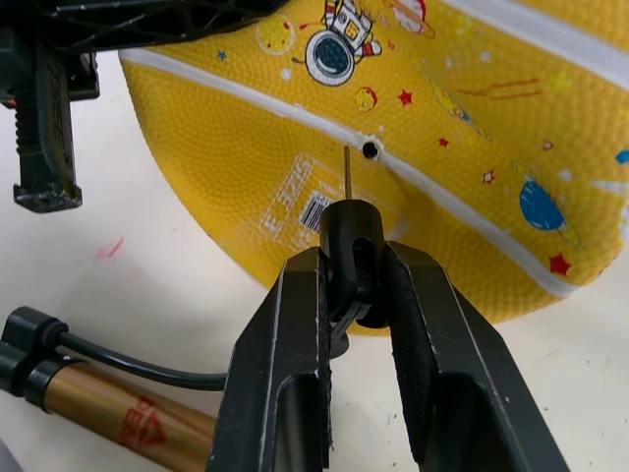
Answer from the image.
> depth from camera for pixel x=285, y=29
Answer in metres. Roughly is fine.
about 0.12 metres
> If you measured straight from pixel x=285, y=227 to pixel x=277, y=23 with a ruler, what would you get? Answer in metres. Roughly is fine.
about 0.07 metres
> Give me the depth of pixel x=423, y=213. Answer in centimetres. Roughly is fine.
about 12 centimetres
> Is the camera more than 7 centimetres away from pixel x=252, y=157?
yes
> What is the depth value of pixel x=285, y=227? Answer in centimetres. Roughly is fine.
about 14 centimetres
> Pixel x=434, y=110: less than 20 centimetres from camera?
yes
